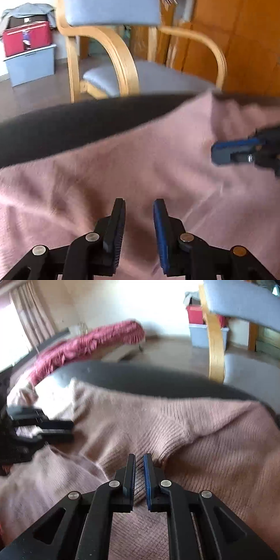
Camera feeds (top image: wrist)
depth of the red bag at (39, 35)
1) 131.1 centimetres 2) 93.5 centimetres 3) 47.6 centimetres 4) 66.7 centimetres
1)
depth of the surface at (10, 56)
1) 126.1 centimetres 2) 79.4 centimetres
1)
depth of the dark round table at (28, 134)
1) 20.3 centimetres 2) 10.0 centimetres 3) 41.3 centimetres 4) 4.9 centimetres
1)
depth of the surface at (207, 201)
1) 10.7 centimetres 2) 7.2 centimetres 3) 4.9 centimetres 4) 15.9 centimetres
4)
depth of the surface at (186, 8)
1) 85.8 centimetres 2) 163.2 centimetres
2)
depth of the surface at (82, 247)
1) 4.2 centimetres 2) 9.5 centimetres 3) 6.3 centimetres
3)
